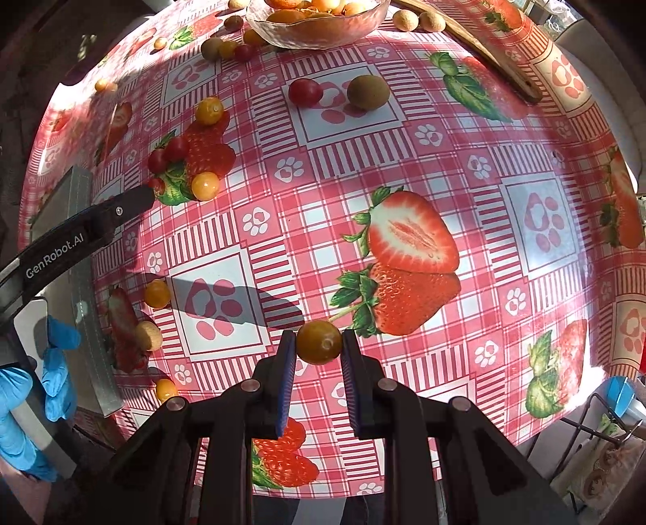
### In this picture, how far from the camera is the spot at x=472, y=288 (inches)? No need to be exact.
Around 5 inches

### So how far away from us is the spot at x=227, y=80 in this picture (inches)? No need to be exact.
Around 7 inches

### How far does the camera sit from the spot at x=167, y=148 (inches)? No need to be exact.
Around 6 inches

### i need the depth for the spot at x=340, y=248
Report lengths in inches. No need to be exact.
Around 6 inches

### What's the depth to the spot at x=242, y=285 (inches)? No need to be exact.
Around 6 inches

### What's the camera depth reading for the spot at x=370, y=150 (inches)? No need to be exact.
Around 6 inches

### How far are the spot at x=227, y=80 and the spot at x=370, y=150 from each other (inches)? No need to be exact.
Around 6 inches

